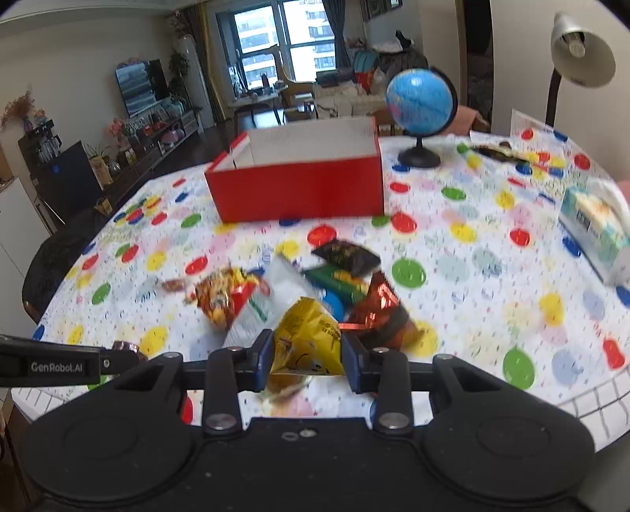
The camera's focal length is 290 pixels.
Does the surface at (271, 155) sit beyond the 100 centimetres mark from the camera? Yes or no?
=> No.
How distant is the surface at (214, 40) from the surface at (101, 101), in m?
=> 2.402 metres.
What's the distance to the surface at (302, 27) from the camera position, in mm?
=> 3586 millimetres.
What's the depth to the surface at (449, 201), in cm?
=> 45.4 centimetres.
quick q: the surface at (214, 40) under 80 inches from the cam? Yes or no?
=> No.
